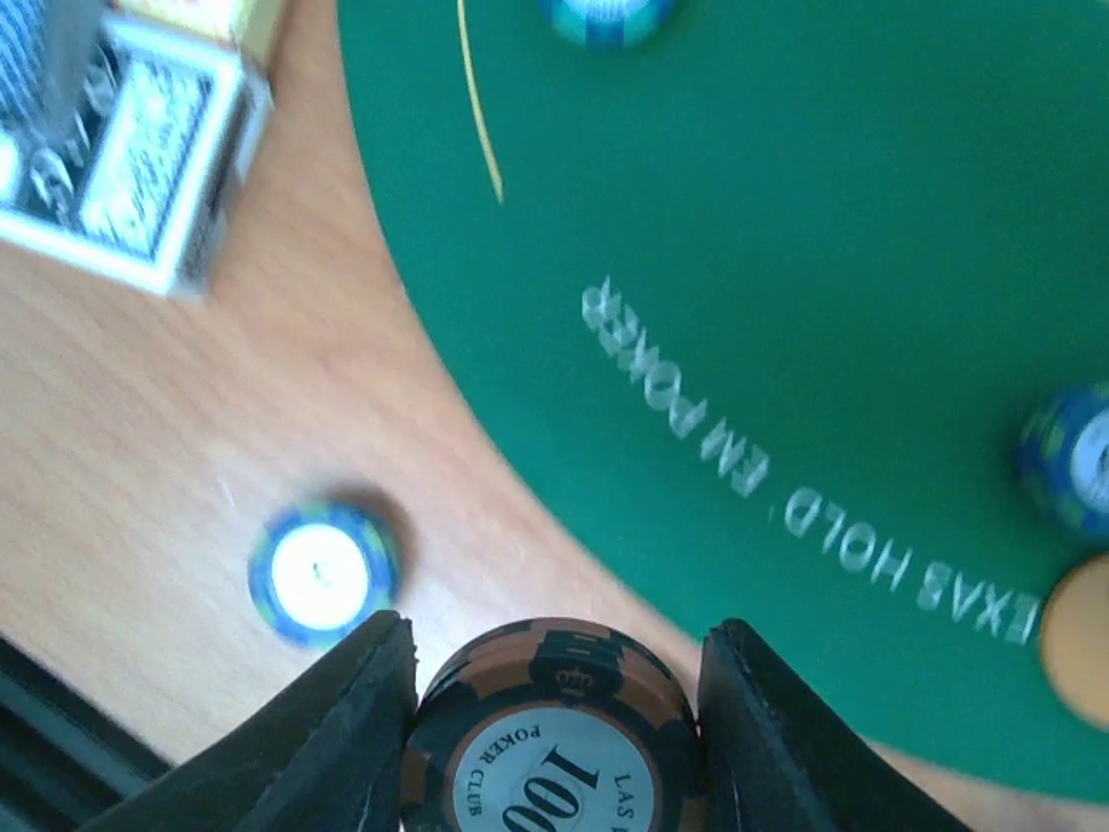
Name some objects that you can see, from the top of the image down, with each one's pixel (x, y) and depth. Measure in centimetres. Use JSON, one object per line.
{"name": "green poker mat", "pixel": [768, 305], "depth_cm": 19.0}
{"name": "blue poker chip", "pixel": [1063, 453], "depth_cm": 17.4}
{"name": "blue poker chip", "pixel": [319, 571], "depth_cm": 18.3}

